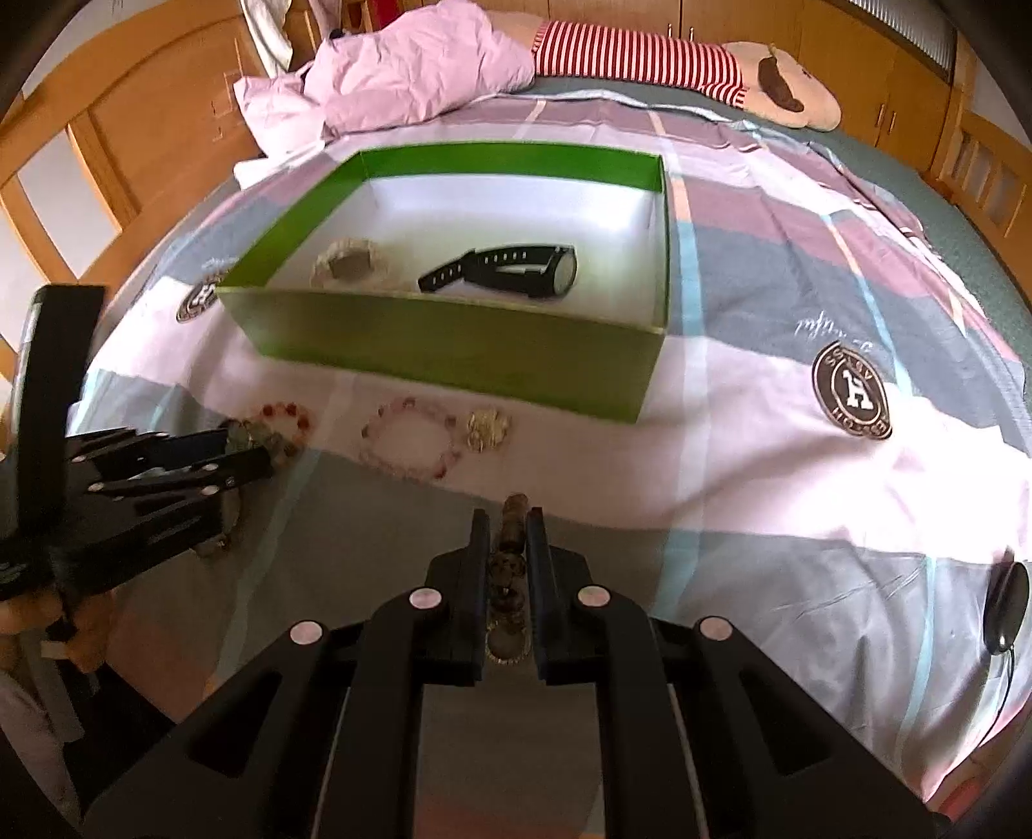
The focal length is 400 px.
1. The gold charm seen at x=487, y=428 width?
25 mm.
2. Hey, which is nearer the camera, the green box seen at x=451, y=348 or the black watch seen at x=509, y=272?
The green box.
